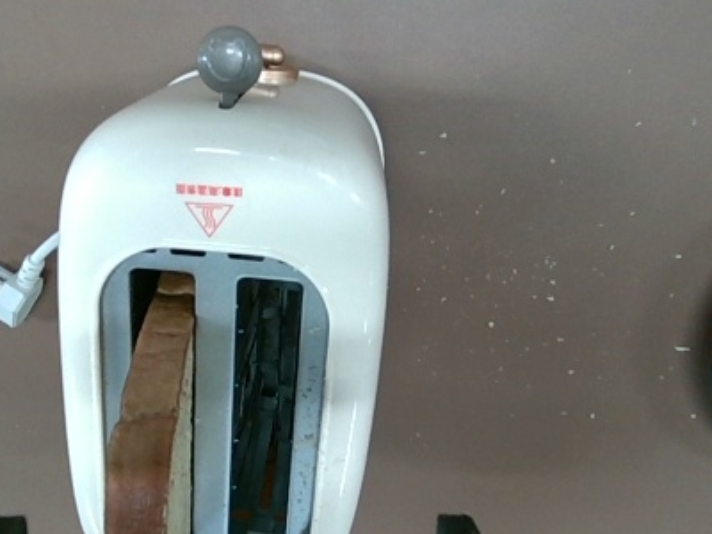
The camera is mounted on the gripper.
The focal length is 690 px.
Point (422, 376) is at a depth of 45.1 centimeters.
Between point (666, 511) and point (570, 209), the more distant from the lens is point (666, 511).
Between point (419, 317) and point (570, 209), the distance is 10.9 centimeters.
